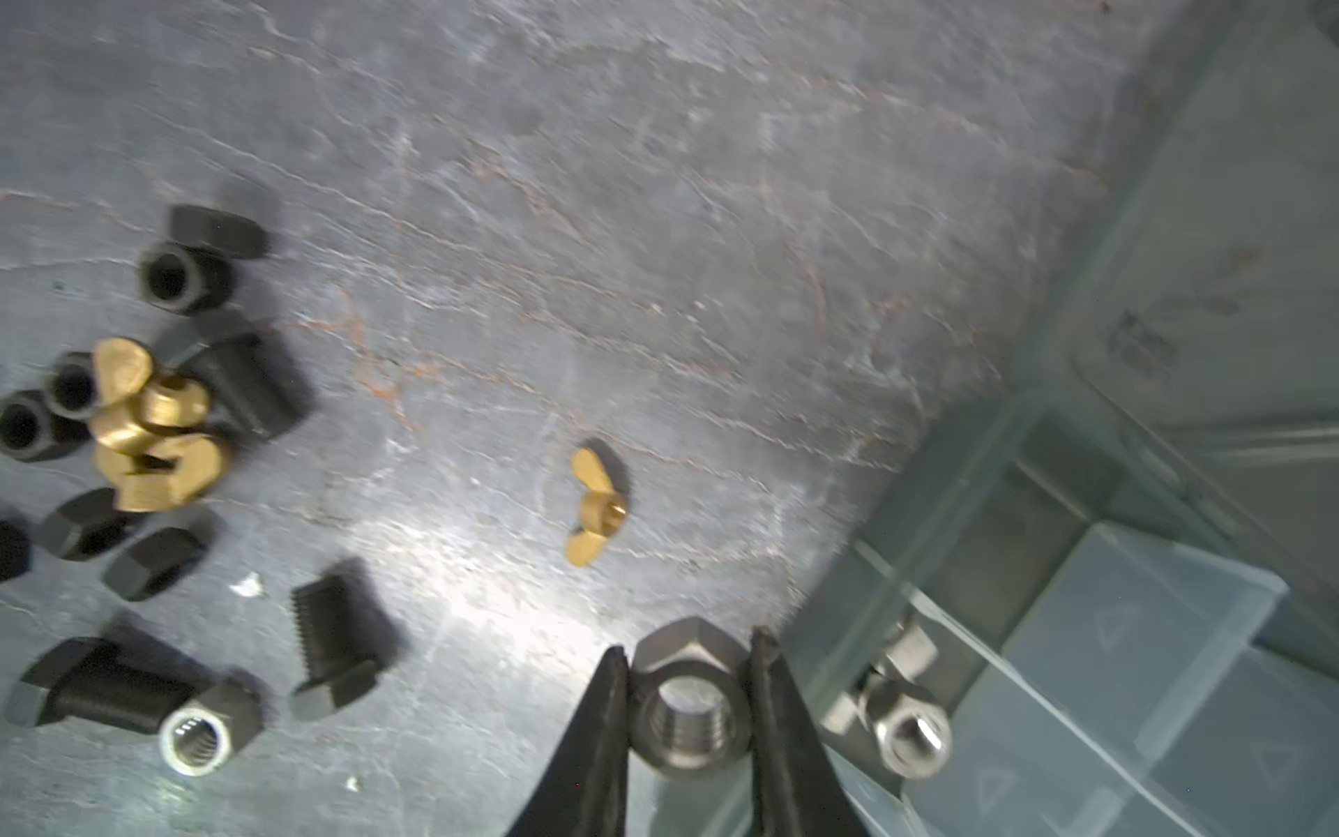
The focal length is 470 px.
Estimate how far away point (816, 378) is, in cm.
17.6
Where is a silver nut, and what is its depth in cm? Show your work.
Location: (211, 727)
Edge pixels: (189, 701), (231, 757)
Size in the image = √((231 - 189)² + (757 - 701)²) = 70 px
True size ≈ 2.4 cm
Depth = focal length · true size / size in the image = 470 · 2.4 / 70 = 16.1 cm
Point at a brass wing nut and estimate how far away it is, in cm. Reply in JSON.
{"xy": [602, 513], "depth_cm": 16.6}
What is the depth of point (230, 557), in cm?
17.5
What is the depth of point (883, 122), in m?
0.17
